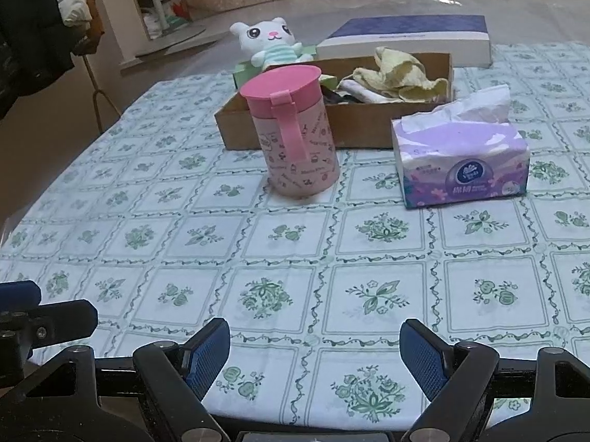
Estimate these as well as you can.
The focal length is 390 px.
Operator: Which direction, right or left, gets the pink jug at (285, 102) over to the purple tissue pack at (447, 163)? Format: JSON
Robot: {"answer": "right"}
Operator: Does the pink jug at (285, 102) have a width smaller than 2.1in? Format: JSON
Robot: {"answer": false}
